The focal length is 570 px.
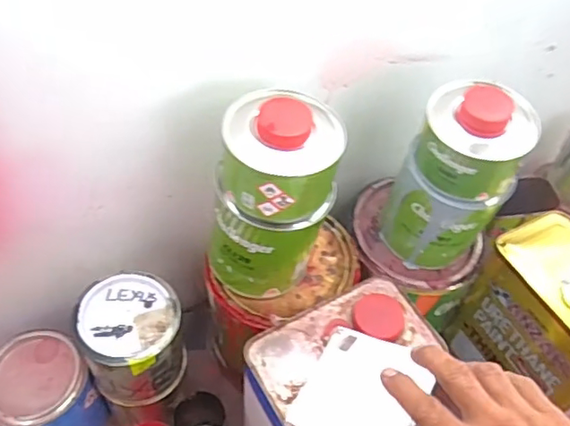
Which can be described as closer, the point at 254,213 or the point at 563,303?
the point at 254,213

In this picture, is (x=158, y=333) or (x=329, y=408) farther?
(x=158, y=333)

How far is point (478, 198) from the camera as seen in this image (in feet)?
1.80

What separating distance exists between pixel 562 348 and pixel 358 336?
22.1cm

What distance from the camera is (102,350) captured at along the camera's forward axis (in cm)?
53.7

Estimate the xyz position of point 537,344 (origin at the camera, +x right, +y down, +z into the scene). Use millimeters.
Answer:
(263, 137, 597)

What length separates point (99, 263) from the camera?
2.143 feet

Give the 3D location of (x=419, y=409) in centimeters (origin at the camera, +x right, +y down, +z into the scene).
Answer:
(9.2, 13.4, 38.9)

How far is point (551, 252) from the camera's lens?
0.60 m

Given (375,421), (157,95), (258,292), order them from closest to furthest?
(375,421) < (157,95) < (258,292)

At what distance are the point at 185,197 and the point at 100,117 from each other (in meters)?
0.12

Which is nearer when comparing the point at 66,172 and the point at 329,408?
the point at 329,408

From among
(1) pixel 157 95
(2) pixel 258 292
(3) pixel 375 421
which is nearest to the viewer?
(3) pixel 375 421

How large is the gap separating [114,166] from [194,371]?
0.34m

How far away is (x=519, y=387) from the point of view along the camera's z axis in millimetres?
394

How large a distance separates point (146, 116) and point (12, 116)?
0.11 m

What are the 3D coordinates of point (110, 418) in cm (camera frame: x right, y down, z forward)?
(-21.2, 25.0, 69.7)

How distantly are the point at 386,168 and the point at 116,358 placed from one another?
0.38 metres

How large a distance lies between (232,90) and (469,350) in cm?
43.1

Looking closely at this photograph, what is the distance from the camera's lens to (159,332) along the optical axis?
1.813 feet

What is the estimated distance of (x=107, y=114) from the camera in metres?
0.52

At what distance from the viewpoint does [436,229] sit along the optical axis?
1.940 ft

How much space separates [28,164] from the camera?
0.52 m
